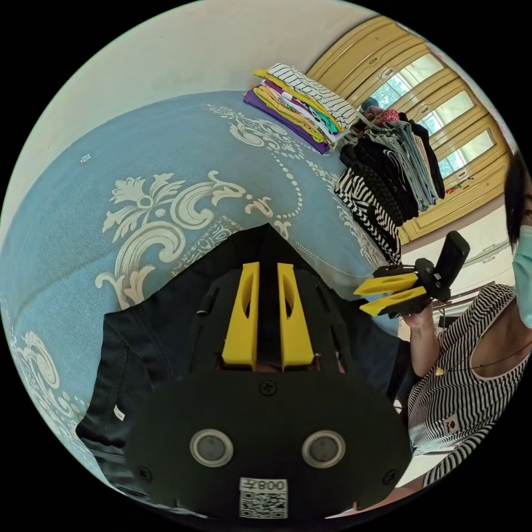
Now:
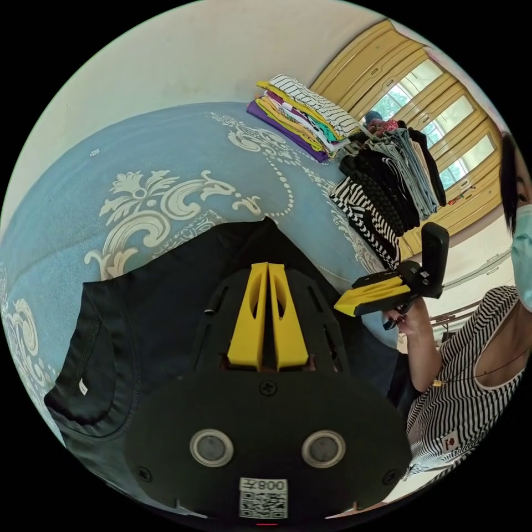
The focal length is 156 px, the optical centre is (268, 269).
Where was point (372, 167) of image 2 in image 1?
[373, 158]
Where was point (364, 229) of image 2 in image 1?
[368, 223]
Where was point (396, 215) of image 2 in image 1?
[396, 205]
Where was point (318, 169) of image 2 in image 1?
[320, 162]
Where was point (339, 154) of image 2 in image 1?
[339, 143]
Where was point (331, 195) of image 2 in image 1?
[336, 190]
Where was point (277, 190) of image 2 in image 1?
[286, 188]
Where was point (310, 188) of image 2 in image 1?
[315, 184]
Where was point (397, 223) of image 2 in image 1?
[397, 213]
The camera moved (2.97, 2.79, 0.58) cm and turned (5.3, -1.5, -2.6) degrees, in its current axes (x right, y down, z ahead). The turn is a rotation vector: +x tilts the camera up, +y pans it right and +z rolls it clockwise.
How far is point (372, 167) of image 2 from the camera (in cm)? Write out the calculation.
In image 1: (373, 158)
Lens distortion: too large to triangulate
Depth ~ 42.5 cm
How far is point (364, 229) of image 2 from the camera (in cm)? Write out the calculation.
In image 1: (368, 223)
Lens distortion: too large to triangulate
Depth ~ 34.8 cm
